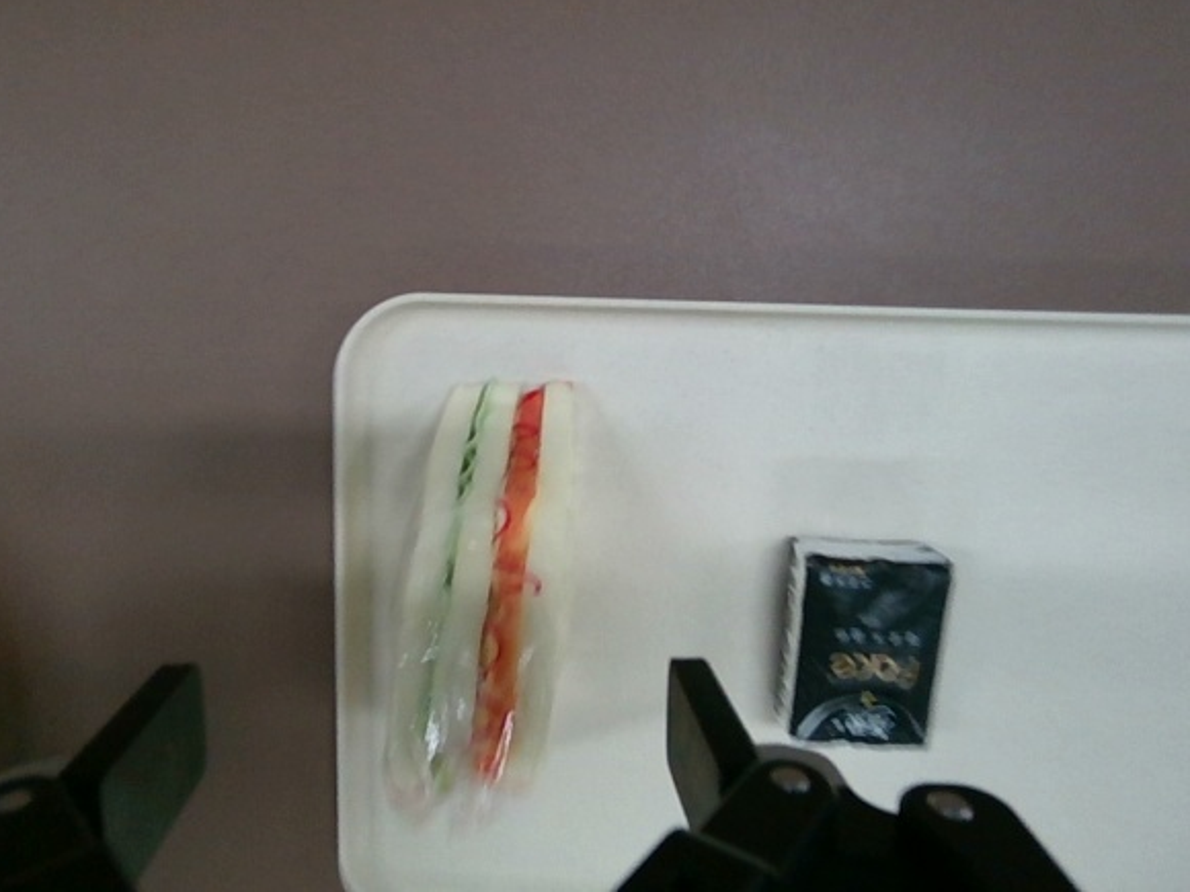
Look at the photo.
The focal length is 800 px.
The width across the box @ (864, 640) works out to 5.6 centimeters.
The box @ (864, 640) has a depth from the camera of 29.3 centimeters.
Of the tray @ (698, 419) and the sandwich @ (485, 593), the one in front from the camera's view is the sandwich.
